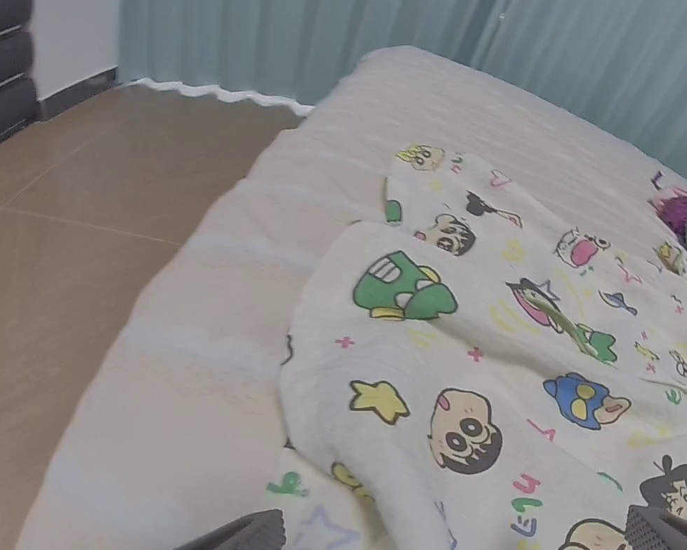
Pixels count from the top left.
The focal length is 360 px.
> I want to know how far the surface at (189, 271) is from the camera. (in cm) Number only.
21.6
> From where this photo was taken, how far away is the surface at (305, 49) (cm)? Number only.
150.7
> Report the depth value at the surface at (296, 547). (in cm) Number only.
9.8
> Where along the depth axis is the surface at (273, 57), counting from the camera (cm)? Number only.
155.4
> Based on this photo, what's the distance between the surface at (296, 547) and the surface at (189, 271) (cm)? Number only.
16.3
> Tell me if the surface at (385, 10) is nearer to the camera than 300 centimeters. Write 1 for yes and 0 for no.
1
